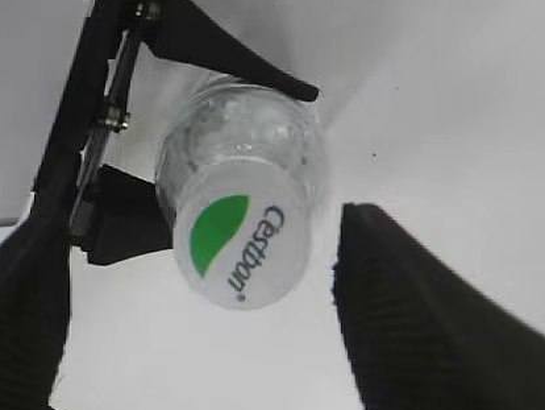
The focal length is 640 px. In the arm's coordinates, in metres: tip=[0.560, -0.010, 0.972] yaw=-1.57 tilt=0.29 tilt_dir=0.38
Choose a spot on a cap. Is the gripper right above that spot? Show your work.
Cap: pixel (244, 237)
Going straight down, the gripper lands at: (213, 224)
Error right in the image ≈ 0.007 m
Error up in the image ≈ -0.003 m
Image right, in the arm's axes = (cos(yaw), sin(yaw)) = (cos(-1.57), sin(-1.57)) = (0.001, -1.000)
Image up, in the arm's axes = (-sin(yaw), cos(yaw)) = (1.000, 0.001)
Move = error right · image right + error up · image up = 0.007 · (0.001, -1.000) + (-0.003) · (1.000, 0.001) = (-0.003, -0.007) m
Target = tip + move = (0.560, -0.010) + (-0.003, -0.007) = (0.557, -0.017) m
Length of the move = √((-0.003)² + (-0.007)²) = 0.008 m
Lined up (within 0.02 m)? 0.008 < 0.02, so yes
